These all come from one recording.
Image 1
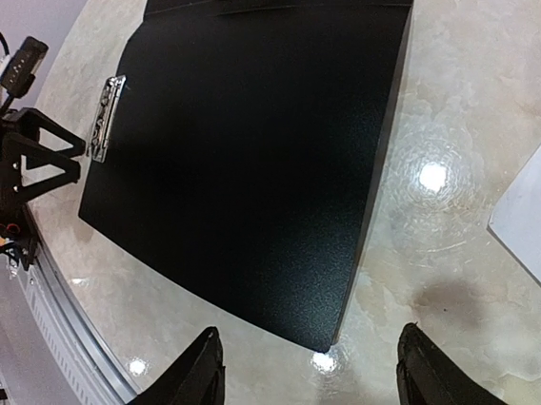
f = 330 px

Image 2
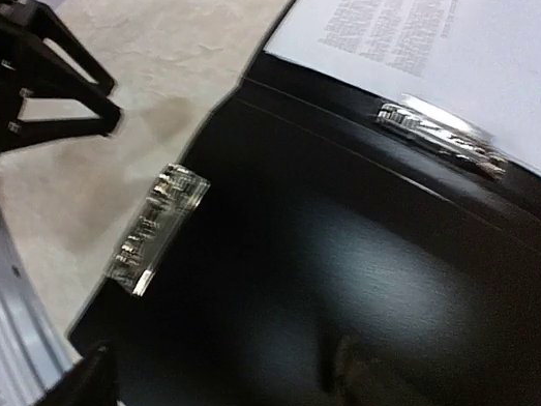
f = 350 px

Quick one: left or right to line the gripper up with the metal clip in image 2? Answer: right
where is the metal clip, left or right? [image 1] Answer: left
